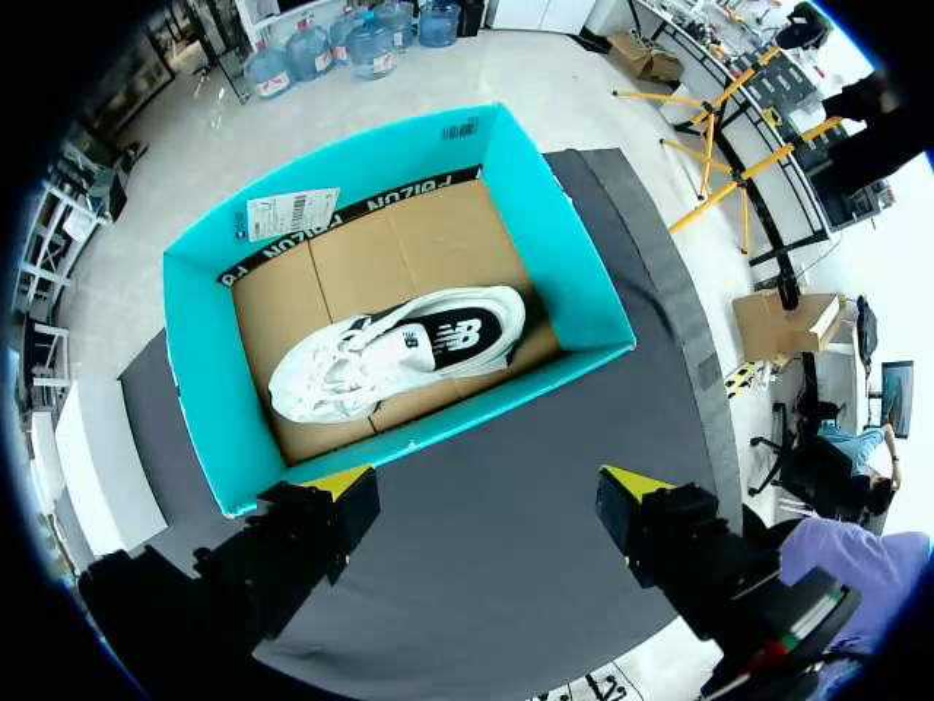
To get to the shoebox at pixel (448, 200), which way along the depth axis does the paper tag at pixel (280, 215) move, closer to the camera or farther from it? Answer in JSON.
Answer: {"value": "farther"}
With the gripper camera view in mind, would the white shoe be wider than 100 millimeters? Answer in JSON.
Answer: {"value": false}
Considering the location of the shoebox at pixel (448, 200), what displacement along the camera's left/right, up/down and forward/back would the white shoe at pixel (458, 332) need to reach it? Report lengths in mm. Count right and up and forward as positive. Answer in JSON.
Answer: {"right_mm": -23, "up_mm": 186, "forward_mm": 53}
